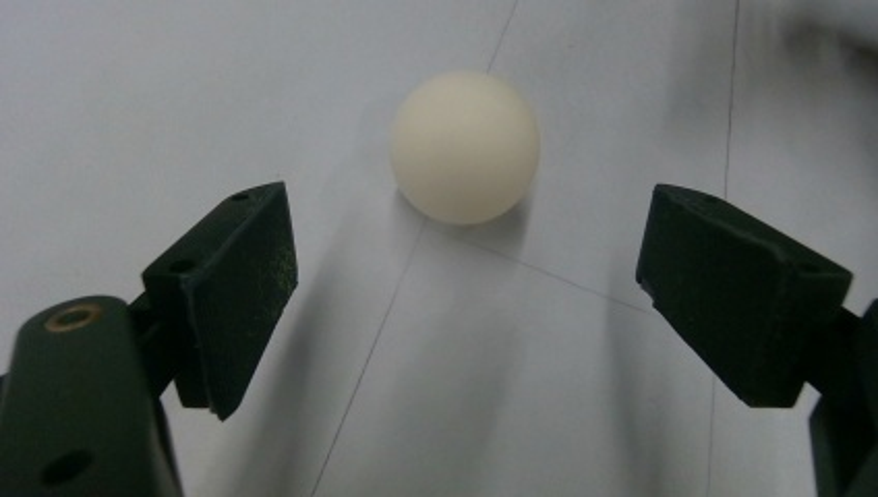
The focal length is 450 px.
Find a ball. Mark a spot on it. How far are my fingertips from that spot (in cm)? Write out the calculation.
Where the fingertips would meet: pixel (458, 229), depth ≈ 10.8 cm
Ball: pixel (464, 135), depth ≈ 10.3 cm
Forward = object depth - fingertip depth = 10.3 - 10.8 = -0.5 cm
Right of the fingertips ≈ 0.1 cm
Down from the fingertips ≈ -2.1 cm
Straight-line distance = √(forward² + right² + down²) = √((-0.5)² + 0.1² + (-2.1)²) = 2.2 cm
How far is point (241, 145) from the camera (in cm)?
13.4
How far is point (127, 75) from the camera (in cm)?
13.8
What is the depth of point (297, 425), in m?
0.104
